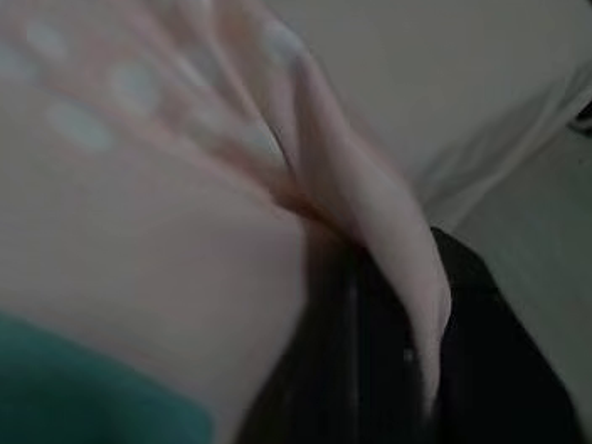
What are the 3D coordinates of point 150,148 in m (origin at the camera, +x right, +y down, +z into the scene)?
(-0.021, -0.011, 0.098)

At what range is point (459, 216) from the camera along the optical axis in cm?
70.6

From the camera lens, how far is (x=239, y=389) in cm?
8.5

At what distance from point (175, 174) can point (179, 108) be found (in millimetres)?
11

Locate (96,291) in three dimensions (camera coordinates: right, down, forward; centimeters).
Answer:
(-2.4, 0.8, 8.5)

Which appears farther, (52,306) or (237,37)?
(237,37)

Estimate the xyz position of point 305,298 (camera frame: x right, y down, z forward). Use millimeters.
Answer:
(1, 10, 92)

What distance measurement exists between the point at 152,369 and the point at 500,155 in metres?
0.65

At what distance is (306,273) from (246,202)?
0.046ft

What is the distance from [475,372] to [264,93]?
0.05 meters

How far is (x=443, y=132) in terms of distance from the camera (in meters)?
0.55

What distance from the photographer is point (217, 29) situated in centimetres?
10.5

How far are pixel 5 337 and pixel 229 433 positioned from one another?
0.090 ft

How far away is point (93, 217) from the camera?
9.0 cm

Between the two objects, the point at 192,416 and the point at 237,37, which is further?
the point at 237,37

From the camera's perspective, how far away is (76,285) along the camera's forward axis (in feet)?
0.28

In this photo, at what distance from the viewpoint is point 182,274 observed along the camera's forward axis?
92 millimetres

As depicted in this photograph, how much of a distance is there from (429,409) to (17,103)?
0.07m

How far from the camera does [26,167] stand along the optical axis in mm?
90

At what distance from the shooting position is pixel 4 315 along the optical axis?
0.262 feet
